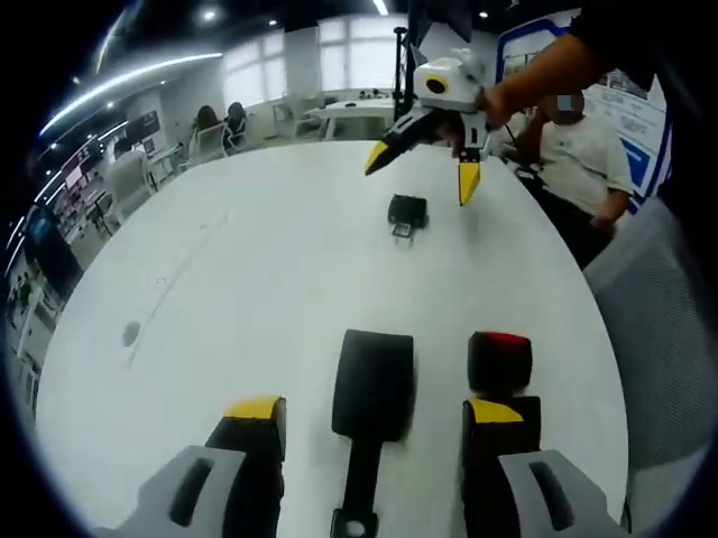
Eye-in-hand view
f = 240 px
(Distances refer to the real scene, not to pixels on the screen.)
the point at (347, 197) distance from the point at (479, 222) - 20.3 cm
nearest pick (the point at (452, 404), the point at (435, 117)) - the point at (452, 404)
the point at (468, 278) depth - 23.8 cm
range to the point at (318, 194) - 36.0 cm
